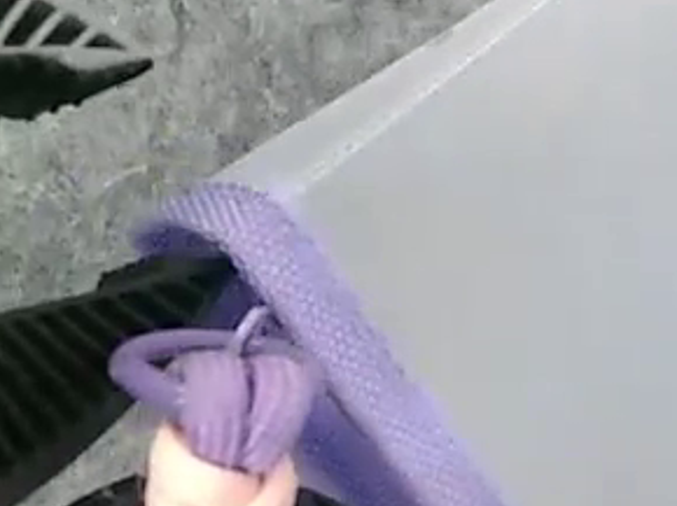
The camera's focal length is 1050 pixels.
(1) If I'm looking through this camera, how far away is the spot at pixel 463,5?
A: 53.0 centimetres B: 26.3 centimetres
Solution: B: 26.3 centimetres
(2) Where along the depth axis is the spot at pixel 110,346, counting from the camera?
A: 6.1 centimetres B: 3.0 centimetres C: 12.4 centimetres D: 25.3 centimetres
Solution: C: 12.4 centimetres
(3) I need to know: is the spot at pixel 1,148 nearer the camera than the spot at pixel 103,50 is?
A: No B: Yes
Solution: A: No
(4) What is the range offset of the spot at pixel 169,273 behind the spot at pixel 15,402?
A: 5.5 centimetres B: 2.6 centimetres
Solution: B: 2.6 centimetres
(5) How much distance lies between the spot at pixel 15,402 and the spot at pixel 1,148, point to point?
A: 16.2 centimetres B: 7.8 centimetres
Solution: A: 16.2 centimetres
